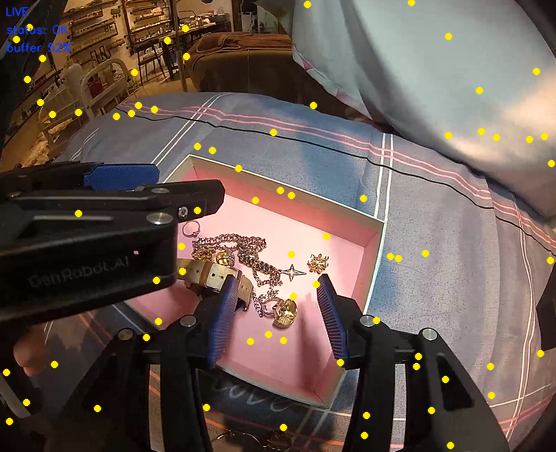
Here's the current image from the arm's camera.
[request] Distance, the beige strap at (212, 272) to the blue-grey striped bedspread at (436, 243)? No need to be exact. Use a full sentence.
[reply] The 3D distance between the beige strap at (212, 272) and the blue-grey striped bedspread at (436, 243) comes to 236 mm.
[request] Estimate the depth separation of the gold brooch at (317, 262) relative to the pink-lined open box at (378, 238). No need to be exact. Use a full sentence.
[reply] Subtracting the depth of the pink-lined open box at (378, 238) from that of the gold brooch at (317, 262) gives 31 mm.
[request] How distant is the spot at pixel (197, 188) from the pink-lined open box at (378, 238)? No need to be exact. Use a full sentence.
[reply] Measured point to point, the pink-lined open box at (378, 238) and the spot at pixel (197, 188) are 143 mm apart.
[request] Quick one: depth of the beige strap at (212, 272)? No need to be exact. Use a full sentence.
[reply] Measured from the camera, the beige strap at (212, 272) is 133 mm away.
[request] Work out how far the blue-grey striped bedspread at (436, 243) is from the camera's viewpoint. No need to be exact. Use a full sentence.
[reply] The blue-grey striped bedspread at (436, 243) sits 203 mm from the camera.
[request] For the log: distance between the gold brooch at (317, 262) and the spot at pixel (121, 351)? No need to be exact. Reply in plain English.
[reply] Straight-line distance, the gold brooch at (317, 262) to the spot at pixel (121, 351): 174 mm.
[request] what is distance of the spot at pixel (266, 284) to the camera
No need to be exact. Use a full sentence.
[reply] The spot at pixel (266, 284) has a depth from the camera of 190 mm.
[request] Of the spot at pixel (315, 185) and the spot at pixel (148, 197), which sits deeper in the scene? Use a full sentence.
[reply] From the camera's viewpoint, the farther of the spot at pixel (315, 185) and the spot at pixel (148, 197) is the spot at pixel (315, 185).
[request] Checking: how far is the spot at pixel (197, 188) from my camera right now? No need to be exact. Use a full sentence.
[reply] From the lens, the spot at pixel (197, 188) is about 101 mm away.
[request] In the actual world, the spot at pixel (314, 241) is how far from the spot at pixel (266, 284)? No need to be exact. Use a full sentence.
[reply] The Euclidean distance from the spot at pixel (314, 241) to the spot at pixel (266, 284) measures 63 mm.
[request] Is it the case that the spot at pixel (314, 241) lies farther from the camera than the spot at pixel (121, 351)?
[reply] Yes.
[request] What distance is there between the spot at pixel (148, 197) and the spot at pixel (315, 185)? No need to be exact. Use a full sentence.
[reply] In the real scene, the spot at pixel (148, 197) and the spot at pixel (315, 185) are separated by 200 mm, point to point.
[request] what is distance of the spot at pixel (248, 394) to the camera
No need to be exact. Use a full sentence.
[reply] Along the camera's viewing axis, the spot at pixel (248, 394) is 138 mm out.
